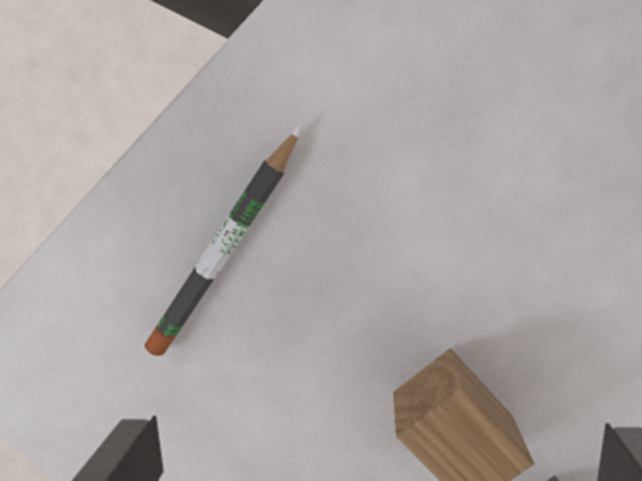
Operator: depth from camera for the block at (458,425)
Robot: 20.8 centimetres.
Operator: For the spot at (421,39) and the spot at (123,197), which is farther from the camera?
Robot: My answer is the spot at (123,197).
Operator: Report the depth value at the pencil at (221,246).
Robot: Approximately 22.7 centimetres.
